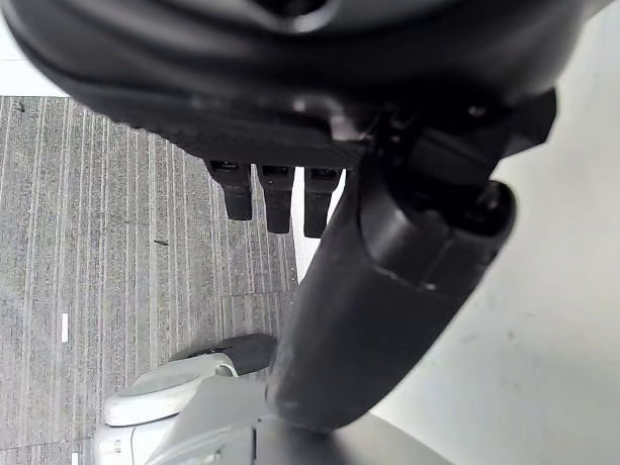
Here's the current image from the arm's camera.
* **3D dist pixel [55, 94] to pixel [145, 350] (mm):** 611
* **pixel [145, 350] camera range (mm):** 626
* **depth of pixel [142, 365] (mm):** 617
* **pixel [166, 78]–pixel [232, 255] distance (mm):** 689
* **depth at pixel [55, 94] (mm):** 724
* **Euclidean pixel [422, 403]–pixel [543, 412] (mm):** 97
